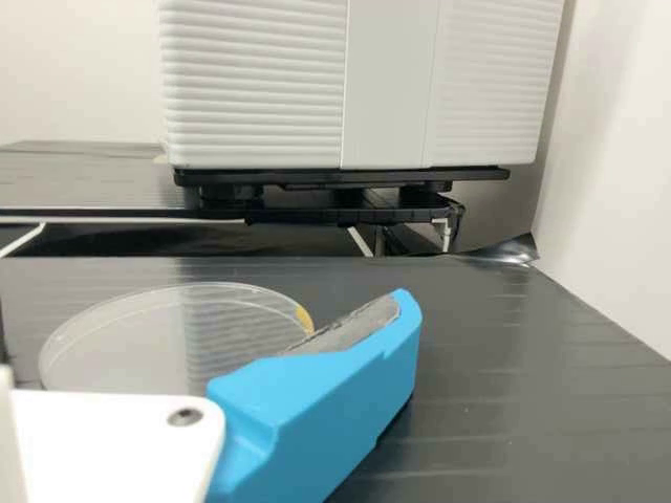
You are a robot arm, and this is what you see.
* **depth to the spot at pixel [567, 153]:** 41 cm.
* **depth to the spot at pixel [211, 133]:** 33 cm.
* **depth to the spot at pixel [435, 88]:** 35 cm.
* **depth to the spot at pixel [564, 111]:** 40 cm.
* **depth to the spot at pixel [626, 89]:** 35 cm.
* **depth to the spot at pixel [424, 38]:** 33 cm.
